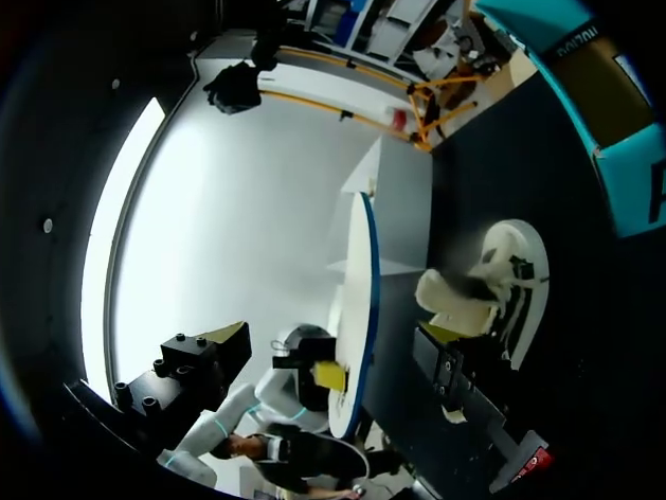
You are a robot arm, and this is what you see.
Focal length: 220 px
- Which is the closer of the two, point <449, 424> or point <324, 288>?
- Point <449, 424>
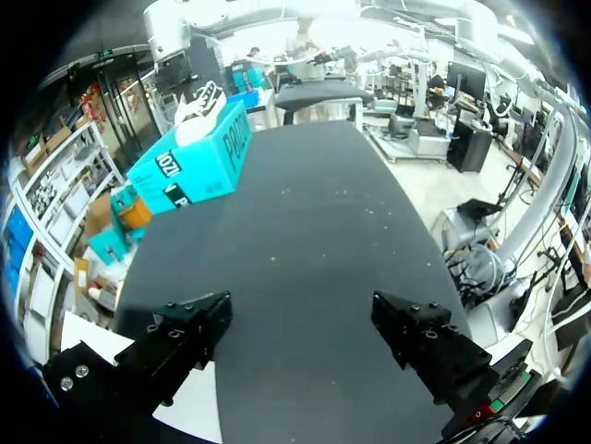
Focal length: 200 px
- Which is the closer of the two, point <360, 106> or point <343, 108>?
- Point <360, 106>
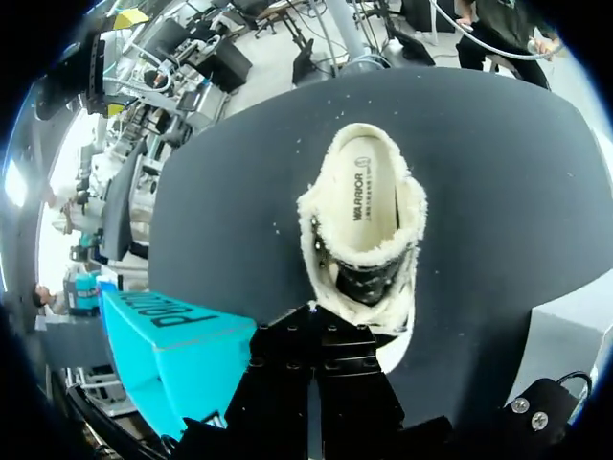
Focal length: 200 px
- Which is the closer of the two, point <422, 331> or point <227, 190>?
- Point <422, 331>
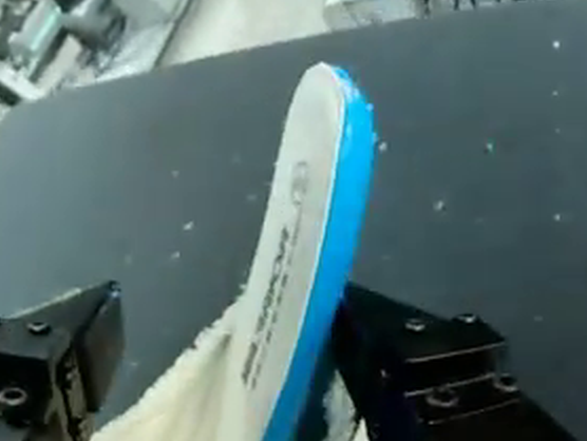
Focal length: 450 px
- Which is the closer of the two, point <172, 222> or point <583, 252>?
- Point <583, 252>
